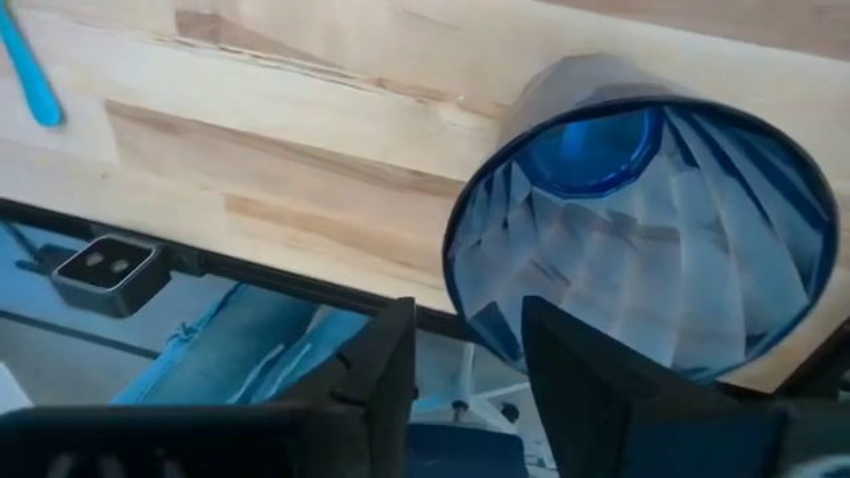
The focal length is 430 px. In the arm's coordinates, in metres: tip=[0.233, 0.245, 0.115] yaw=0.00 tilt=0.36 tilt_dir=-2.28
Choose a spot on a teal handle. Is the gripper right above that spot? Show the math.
Teal handle: at (43, 101)
Going straight down, the gripper lands at: (516, 129)
Error right in the image ~ -0.276 m
Error up in the image ~ -0.004 m
Image right, in the arm's axes = (cos(yaw), sin(yaw)) = (cos(0.00), sin(0.00)) = (1.000, 0.000)
Image up, in the arm's axes = (-sin(yaw), cos(yaw)) = (0.000, 1.000)
Move = error right * image right + error up * image up = -0.276 * (1.000, 0.000) + (-0.004) * (0.000, 1.000) = (-0.276, -0.004) m
Target = tip + move = (0.233, 0.245) + (-0.276, -0.004) = (-0.043, 0.241) m
Distance to move = sqrt((-0.276)**2 + (-0.004)**2) = 0.276 m
Lined up (within 0.02 m)? 0.276 >= 0.02, so no
